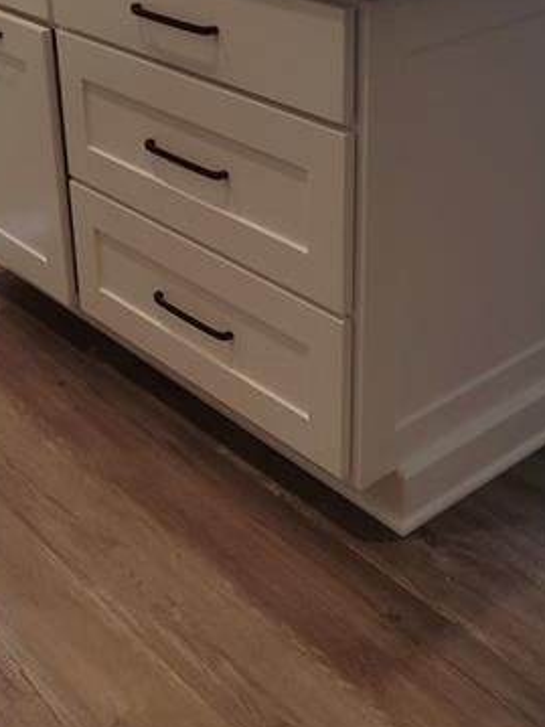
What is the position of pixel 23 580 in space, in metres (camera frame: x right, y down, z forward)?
(-0.37, 0.32, 1.75)

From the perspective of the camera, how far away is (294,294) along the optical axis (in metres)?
1.64

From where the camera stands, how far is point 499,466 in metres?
1.94

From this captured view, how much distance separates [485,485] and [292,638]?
451 millimetres

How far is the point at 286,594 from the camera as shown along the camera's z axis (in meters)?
1.73

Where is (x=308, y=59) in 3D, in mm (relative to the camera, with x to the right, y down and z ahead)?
(47, -384, 1425)

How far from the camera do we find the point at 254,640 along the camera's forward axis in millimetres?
1651

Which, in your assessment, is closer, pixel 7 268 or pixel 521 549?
pixel 521 549

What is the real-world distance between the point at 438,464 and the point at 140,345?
1.85ft

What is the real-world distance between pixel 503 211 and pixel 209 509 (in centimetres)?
66

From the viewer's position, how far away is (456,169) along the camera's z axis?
5.25 ft

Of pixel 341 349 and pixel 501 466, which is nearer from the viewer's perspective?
pixel 341 349

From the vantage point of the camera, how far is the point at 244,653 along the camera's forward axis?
163cm

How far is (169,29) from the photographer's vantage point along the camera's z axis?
163cm

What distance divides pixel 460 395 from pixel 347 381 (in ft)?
0.92

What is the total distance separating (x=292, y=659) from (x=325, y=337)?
0.43 metres

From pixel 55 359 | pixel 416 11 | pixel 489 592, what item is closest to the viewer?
pixel 416 11

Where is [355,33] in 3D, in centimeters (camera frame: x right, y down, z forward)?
(10, -40, 136)

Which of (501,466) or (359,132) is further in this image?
(501,466)

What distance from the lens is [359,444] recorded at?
1684mm

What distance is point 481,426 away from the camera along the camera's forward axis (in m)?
1.89

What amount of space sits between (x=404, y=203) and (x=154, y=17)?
466 mm

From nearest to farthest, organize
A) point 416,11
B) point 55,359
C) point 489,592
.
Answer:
point 416,11 < point 489,592 < point 55,359
